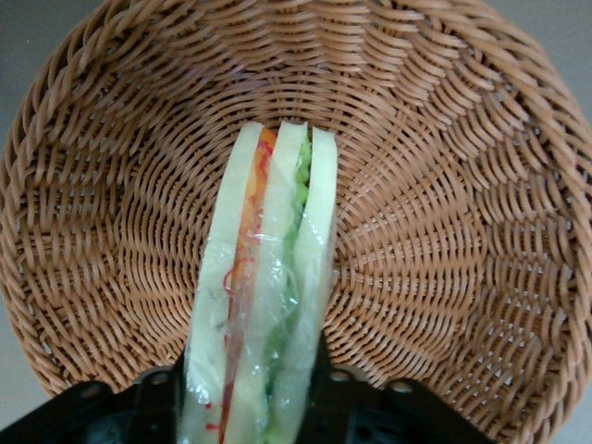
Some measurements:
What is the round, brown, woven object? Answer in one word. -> Basket
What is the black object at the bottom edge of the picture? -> It is a gripper.
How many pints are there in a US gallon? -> Eight pints
What's the distance to the basket at 444,184 from the camera position? (in m) -> 0.188 m
Distance, the surface at 101,139 to the sandwich at 269,278? (in m) -> 0.124 m
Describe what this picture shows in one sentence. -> A black gripper holds a plastic-wrapped sandwich with white bread and red, orange and green fillings over a round woven basket.
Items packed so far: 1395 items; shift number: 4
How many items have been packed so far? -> So far, 1395 items have been packed.
